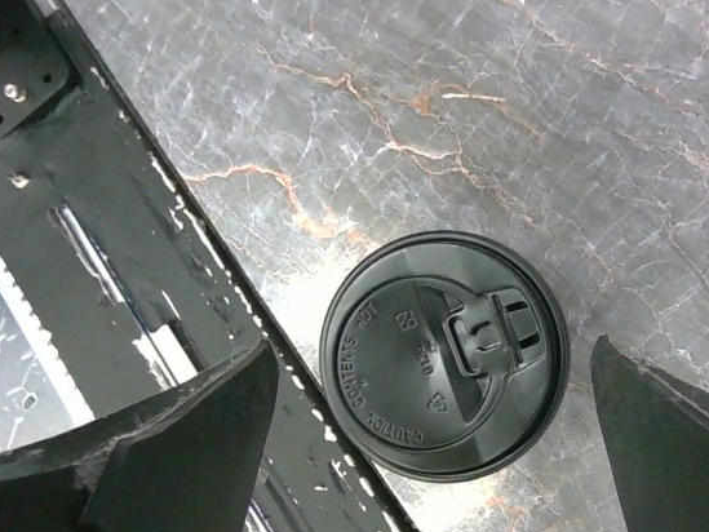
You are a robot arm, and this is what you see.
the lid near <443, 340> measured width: 86mm
